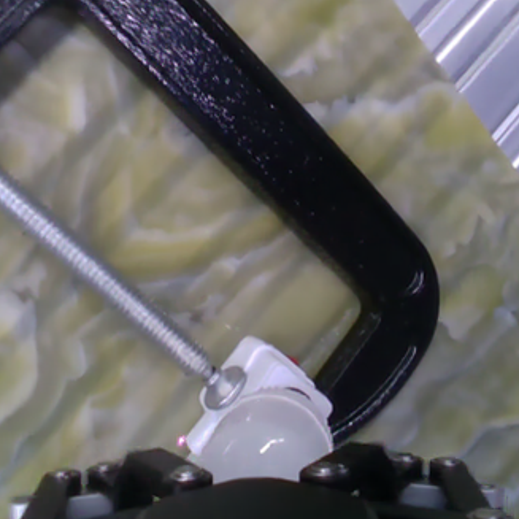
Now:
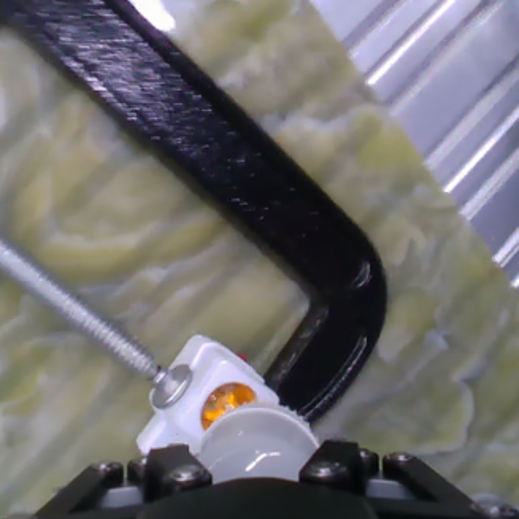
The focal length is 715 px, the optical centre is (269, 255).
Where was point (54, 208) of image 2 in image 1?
[133, 204]
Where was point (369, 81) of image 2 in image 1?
[437, 58]
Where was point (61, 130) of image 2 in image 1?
[138, 129]
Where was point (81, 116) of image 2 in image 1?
[157, 114]
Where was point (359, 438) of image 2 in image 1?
[430, 416]
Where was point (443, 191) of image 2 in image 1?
[511, 166]
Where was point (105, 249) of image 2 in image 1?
[183, 242]
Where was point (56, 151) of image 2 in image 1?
[132, 147]
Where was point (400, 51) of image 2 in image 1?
[467, 25]
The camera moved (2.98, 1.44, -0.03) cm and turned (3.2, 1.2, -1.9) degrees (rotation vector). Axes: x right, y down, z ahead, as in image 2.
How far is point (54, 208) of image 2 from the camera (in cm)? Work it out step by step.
In image 1: (133, 204)
Lens distortion: small
Without the rotation = (133, 204) rotated by (-3.2, -1.2, 1.9) degrees = (119, 239)
Disparity in x = 119 − 54 = 65 px
Pixels from centre = 119 − 269 = -150 px
Depth = (focal length × move right − pixels from centre × move ahead) ÷ disparity = (715 × 2.98 − (-150) × (-0.03)) ÷ 65 = (2130.7 − 4.5) ÷ 65 = 2126.2 ÷ 65 = 32.7 cm
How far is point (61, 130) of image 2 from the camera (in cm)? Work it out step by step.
In image 1: (138, 129)
Lens distortion: small
Without the rotation = (138, 129) rotated by (-3.2, -1.2, 1.9) degrees = (127, 165)
Disparity in x = 127 − 61 = 66 px
Pixels from centre = 127 − 269 = -142 px
Depth = (focal length × move right − pixels from centre × move ahead) ÷ disparity = (715 × 2.98 − (-142) × (-0.03)) ÷ 66 = (2130.7 − 4.26) ÷ 66 = 2126.44 ÷ 66 = 32.2 cm
